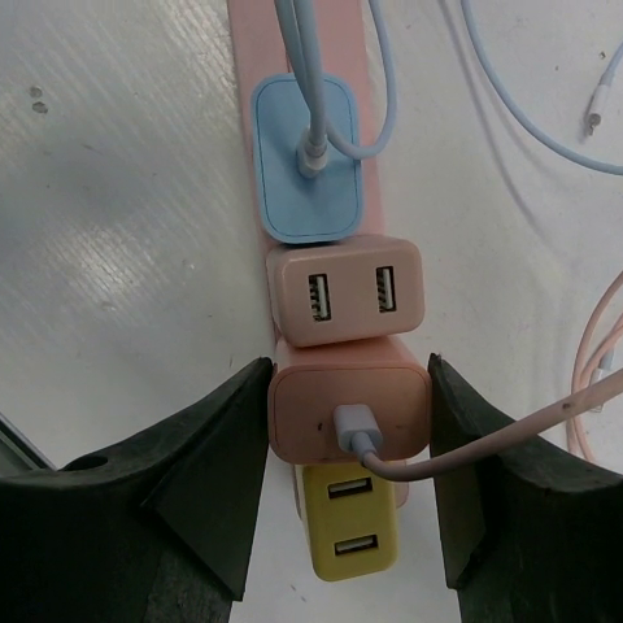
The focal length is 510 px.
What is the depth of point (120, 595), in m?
0.063
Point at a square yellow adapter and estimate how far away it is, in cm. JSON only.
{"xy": [349, 513], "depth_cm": 14.3}
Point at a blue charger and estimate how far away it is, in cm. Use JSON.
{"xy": [303, 210], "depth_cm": 13.2}
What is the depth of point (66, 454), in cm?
19.4
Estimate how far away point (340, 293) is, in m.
0.134
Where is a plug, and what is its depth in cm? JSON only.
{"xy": [354, 288], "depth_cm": 13.4}
